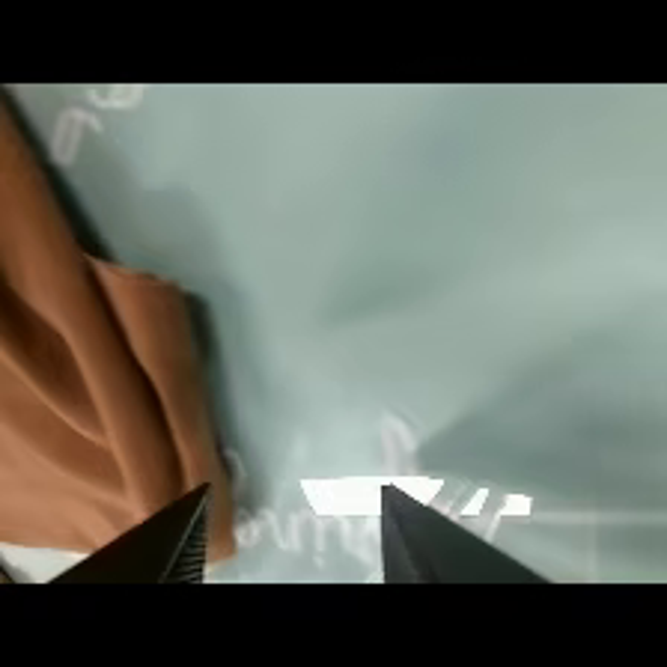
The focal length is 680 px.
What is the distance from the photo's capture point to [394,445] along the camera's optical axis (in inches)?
6.81

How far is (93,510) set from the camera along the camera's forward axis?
0.279 metres

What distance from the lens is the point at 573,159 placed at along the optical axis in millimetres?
111

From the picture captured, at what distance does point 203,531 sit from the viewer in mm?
182

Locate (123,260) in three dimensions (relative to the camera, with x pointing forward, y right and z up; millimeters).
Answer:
(202, -49, 33)

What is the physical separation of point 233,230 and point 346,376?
4.6cm

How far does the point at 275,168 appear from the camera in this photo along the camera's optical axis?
150 millimetres

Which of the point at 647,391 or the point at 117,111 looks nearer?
the point at 647,391

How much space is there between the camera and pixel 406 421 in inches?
6.55

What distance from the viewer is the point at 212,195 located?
166 mm

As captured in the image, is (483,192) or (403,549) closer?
(483,192)

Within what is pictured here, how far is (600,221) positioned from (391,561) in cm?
10.6

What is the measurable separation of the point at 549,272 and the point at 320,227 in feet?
0.166

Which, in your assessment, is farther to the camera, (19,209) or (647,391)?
(19,209)

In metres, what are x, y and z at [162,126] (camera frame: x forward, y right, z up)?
(0.164, -0.031, 0.059)

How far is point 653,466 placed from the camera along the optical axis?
0.432ft

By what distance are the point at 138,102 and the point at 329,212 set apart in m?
0.057

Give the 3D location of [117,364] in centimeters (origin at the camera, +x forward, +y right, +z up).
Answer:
(19.7, -5.0, 0.2)

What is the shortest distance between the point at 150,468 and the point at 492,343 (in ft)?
0.368

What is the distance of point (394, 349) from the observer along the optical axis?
0.516 feet

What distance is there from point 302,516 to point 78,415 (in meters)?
0.082
